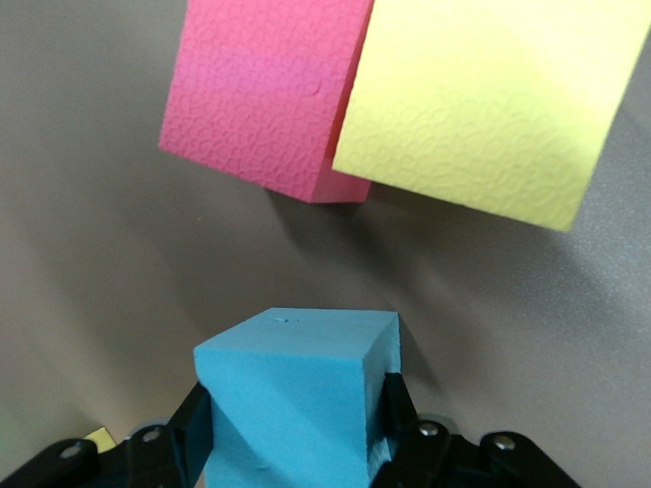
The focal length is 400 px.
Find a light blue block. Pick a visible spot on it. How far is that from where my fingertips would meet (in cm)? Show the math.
Where the fingertips would meet: at (302, 388), depth ≈ 16.4 cm
Light blue block: at (292, 376), depth ≈ 12.1 cm
Ahead = object depth - fingertip depth = 12.1 - 16.4 = -4.3 cm
Right of the fingertips ≈ 0.0 cm
Down from the fingertips ≈ -1.9 cm
Total distance = sqrt(ahead^2 + right^2 + down^2) = sqrt((-4.3)^2 + 0.0^2 + (-1.9)^2) = 4.7 cm
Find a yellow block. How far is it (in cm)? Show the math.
Pixel: (484, 102)
Opposite edges: (363, 52), (612, 117)
Size in the image = sqrt((612 - 363)^2 + (117 - 52)^2) = 257 px
Actual size ≈ 5.9 cm
Depth = focal length * actual size / size in the image = 400 * 5.9 / 257 = 9.2 cm
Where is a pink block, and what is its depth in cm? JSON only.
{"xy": [265, 70], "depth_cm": 11.4}
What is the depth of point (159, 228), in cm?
20.9
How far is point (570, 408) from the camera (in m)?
0.148
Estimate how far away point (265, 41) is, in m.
0.113
